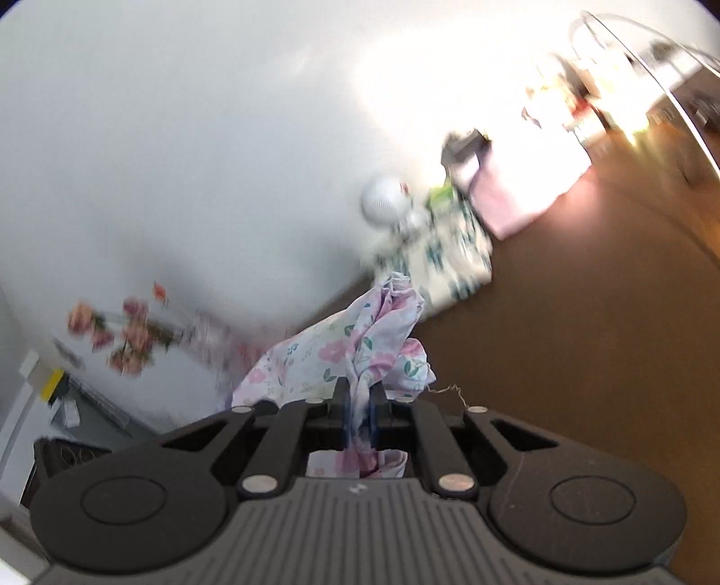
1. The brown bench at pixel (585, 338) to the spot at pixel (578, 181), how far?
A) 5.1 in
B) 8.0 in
B) 8.0 in
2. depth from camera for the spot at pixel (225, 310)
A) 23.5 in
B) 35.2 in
B) 35.2 in
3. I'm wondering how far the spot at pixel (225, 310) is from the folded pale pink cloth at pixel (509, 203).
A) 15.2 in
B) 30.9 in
B) 30.9 in
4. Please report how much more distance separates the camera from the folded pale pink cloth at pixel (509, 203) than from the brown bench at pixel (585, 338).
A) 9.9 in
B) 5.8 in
B) 5.8 in
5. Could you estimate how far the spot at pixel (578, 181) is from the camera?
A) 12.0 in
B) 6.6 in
A) 12.0 in
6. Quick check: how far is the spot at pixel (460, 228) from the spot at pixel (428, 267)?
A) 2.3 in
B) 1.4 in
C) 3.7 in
A) 2.3 in
